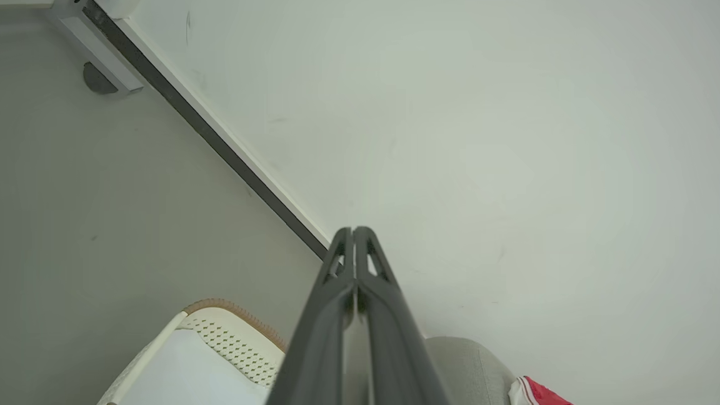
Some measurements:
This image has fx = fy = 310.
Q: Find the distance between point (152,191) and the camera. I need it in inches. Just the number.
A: 23.0
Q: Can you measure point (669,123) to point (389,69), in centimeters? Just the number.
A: 58.8
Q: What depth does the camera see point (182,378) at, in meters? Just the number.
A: 0.408
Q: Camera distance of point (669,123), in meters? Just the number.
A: 0.622
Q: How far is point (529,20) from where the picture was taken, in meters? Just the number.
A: 0.572
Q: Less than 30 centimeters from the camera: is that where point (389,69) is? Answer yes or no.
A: no
